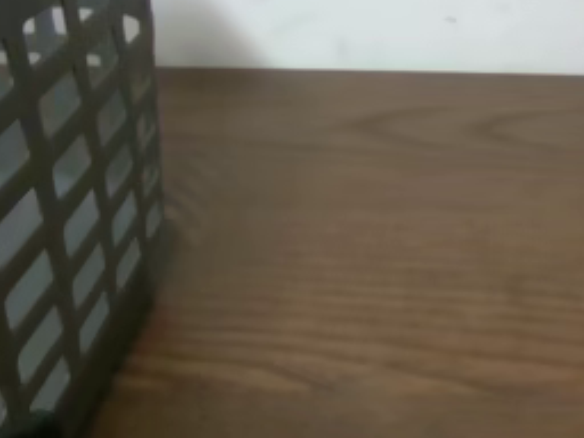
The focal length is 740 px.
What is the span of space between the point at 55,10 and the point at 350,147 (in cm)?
27.5

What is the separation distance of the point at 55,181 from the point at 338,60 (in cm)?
37.9

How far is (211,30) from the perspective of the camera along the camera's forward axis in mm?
597

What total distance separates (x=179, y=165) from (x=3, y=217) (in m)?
0.277

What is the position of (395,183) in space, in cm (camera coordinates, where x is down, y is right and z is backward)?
(-2.2, 6.5, -45.9)

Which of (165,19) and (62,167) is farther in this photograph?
(165,19)

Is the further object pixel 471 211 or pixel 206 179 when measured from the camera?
pixel 206 179

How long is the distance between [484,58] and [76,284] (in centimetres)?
40.5

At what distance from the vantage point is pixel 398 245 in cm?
40.7

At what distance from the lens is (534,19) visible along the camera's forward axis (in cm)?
55.1

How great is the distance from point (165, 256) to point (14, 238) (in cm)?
18.8

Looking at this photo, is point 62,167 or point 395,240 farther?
point 395,240

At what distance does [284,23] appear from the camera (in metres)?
0.585

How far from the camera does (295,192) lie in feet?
1.510

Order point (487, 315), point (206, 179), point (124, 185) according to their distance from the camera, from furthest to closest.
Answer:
1. point (206, 179)
2. point (487, 315)
3. point (124, 185)

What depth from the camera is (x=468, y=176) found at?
460 mm

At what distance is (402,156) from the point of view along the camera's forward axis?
1.601 ft

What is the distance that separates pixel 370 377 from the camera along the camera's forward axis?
33.0 centimetres

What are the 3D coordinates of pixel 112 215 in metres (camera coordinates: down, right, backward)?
(-0.002, -0.067, -0.301)

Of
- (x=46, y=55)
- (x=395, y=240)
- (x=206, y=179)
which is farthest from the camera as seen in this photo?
(x=206, y=179)

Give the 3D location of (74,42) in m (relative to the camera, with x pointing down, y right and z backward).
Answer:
(-0.057, -0.069, -0.252)

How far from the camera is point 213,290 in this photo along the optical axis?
39.0 centimetres

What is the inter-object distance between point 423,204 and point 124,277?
0.190m
